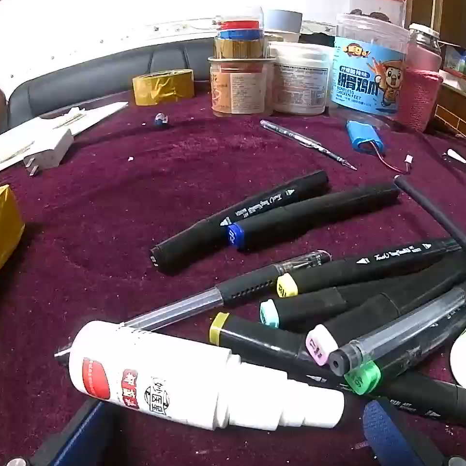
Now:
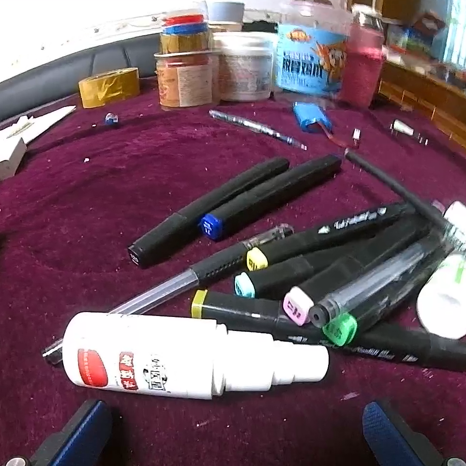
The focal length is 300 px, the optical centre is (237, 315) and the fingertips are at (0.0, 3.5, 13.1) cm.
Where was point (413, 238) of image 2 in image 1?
[455, 280]
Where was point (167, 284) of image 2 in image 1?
[190, 300]
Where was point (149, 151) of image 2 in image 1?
[195, 156]
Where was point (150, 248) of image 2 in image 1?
[175, 257]
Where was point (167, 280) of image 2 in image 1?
[190, 297]
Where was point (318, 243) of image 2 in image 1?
[354, 275]
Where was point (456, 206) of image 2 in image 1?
out of view
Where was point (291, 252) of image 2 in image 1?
[324, 282]
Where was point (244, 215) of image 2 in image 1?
[280, 234]
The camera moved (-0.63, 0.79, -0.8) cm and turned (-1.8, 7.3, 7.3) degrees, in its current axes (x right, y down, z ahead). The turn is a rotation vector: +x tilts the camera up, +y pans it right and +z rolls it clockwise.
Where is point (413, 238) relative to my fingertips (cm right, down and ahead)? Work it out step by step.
Match in image 1: (455, 280)
Lens distortion: too large to triangulate
Depth ~ 13.8 cm
Right of the camera ~ 9.6 cm
Down from the camera ~ -4.2 cm
From the fingertips = (right, down, depth) - fingertips = (9.6, -4.2, 13.8) - (0.0, 3.5, 13.1) = (9.6, -7.7, 0.7) cm
Would closing now pinch that exact spot? no
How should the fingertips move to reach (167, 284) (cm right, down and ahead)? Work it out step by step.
Match in image 1: (190, 300)
Lens distortion: small
Without the rotation = (190, 300) rotated by (1.8, -7.3, -7.3) degrees = (148, 299)
Shift in x = 148 - 167 = -19 px
Pixels from centre = 148 - 237 = -89 px
Depth = (focal length * move right - pixels from centre * move ahead) / shift = (300 * (-0.63) - (-89) * (-0.8)) / (-19) = (-189 - 71.2) / (-19) = -260.2 / (-19) = 13.7 cm
Right of the camera = (x - centre x) * depth / focal length = (167 - 237) * 13.7 / 300 = -3.2 cm
Down from the camera = (y - centre y) * depth / focal length = (284 - 315) * 13.7 / 300 = -1.4 cm
From the fingertips = (right, down, depth) - fingertips = (-3.2, -1.4, 13.7) - (0.0, 3.5, 13.1) = (-3.2, -4.9, 0.6) cm
Would closing now pinch that exact spot? no
